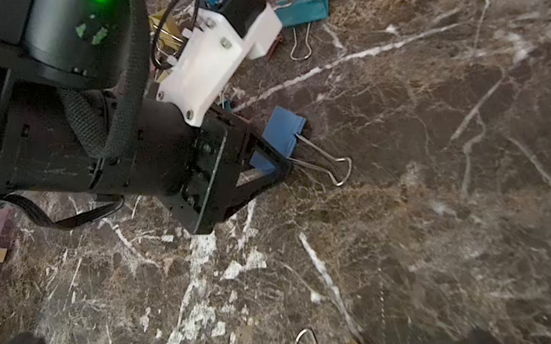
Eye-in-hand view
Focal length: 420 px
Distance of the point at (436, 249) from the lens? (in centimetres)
26.1 centimeters
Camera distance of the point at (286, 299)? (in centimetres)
31.4 centimeters
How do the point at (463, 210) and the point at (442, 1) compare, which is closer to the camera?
the point at (463, 210)
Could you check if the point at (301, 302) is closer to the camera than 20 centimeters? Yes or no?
no
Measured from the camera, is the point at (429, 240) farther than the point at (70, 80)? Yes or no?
yes
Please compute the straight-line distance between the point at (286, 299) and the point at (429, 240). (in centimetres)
10.7 centimeters
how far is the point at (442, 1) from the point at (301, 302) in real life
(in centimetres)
22.0 centimeters
